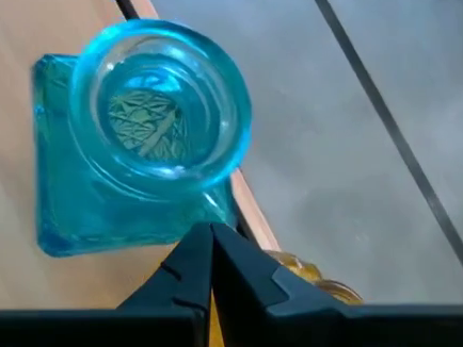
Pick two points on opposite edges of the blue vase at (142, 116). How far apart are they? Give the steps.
Actual size ~ 7.6 cm
Endpoints: (139, 20), (146, 243)
Apparent size = sqrt((146 - 139)**2 + (243 - 20)**2) = 223 px
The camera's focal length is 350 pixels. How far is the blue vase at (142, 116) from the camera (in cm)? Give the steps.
Depth = focal length * actual size / apparent size = 350 * 7.6 / 223 = 11.9 cm
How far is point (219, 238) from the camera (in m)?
0.089
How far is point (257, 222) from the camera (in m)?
0.260
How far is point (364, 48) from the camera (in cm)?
156.2
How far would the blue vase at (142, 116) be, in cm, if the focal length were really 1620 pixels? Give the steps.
Depth = focal length * actual size / apparent size = 1620 * 7.6 / 223 = 55.2 cm
